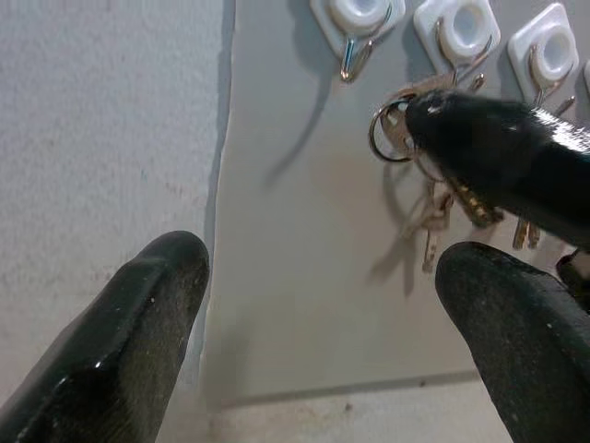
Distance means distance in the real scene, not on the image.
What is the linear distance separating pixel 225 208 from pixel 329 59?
0.274 feet

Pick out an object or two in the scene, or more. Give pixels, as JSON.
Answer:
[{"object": "key ring", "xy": [387, 129]}]

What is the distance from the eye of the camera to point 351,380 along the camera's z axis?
229mm

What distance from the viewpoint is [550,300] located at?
0.217ft

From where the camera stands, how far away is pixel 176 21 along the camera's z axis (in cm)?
15.3

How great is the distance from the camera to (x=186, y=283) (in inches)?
3.38

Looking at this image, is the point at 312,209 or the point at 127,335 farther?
the point at 312,209

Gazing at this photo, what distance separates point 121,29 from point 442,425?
0.310 meters

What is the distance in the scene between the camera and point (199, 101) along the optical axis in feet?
0.532

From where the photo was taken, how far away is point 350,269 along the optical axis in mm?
204

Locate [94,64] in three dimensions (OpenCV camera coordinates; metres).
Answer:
(-0.081, -0.062, 0.147)

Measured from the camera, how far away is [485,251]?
0.087 meters

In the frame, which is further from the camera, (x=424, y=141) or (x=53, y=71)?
(x=53, y=71)

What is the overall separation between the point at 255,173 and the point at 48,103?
87 mm

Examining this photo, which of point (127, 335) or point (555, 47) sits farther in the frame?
point (555, 47)

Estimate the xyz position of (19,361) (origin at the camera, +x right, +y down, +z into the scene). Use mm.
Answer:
(-124, 63, 165)

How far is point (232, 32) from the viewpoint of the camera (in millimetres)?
158

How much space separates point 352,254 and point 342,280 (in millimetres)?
15
